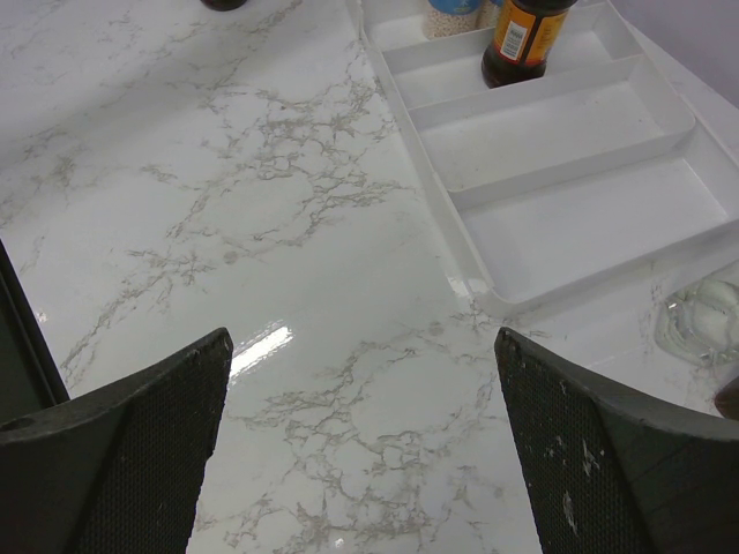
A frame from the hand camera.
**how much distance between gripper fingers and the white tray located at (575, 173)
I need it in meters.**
0.367 m

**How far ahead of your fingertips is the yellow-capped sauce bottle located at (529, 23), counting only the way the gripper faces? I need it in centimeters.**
35.0 cm

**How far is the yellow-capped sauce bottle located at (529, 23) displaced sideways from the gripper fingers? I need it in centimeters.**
14.9 cm right

